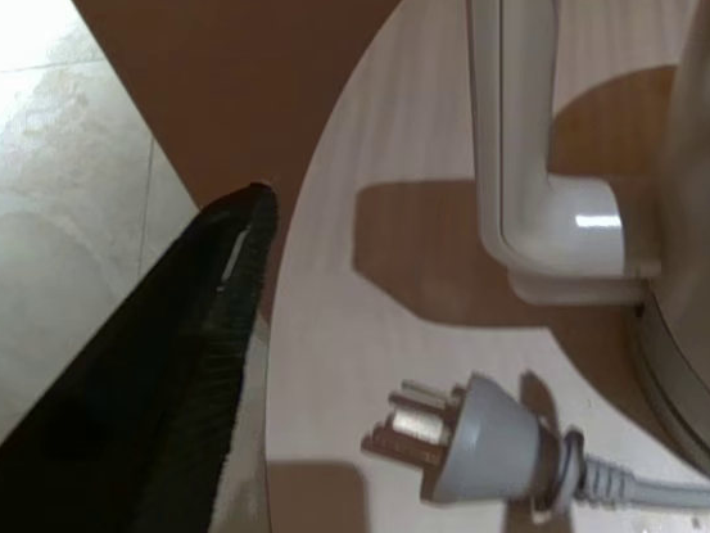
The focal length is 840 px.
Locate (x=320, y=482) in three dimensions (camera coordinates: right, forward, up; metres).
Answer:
(-0.009, 0.262, -0.066)

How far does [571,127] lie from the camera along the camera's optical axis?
306mm

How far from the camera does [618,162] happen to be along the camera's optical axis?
0.295 metres

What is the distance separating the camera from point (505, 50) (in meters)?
0.157

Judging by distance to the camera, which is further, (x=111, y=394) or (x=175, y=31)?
(x=175, y=31)

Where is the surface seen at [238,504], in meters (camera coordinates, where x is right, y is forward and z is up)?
(-0.134, 1.036, -0.284)

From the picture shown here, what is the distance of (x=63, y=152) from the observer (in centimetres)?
133.5

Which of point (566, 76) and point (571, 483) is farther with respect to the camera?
point (566, 76)

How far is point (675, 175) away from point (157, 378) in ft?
0.448

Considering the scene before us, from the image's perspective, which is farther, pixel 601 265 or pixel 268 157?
pixel 268 157

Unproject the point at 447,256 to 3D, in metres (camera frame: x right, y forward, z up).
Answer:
(0.033, 0.290, 0.004)

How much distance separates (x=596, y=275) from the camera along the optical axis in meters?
0.211

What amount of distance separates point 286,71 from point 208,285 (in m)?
0.525

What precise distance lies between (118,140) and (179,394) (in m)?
1.292

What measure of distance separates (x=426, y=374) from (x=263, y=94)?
41.9 centimetres

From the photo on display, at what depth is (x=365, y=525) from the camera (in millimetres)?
253

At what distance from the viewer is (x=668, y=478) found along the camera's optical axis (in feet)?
0.791

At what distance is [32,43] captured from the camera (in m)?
1.457

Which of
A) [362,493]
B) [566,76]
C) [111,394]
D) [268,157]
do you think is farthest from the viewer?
[268,157]

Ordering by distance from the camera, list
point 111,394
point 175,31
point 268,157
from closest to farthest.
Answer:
point 111,394 < point 175,31 < point 268,157

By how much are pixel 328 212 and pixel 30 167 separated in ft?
3.715

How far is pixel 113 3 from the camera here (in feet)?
1.883

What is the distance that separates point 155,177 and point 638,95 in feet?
3.474
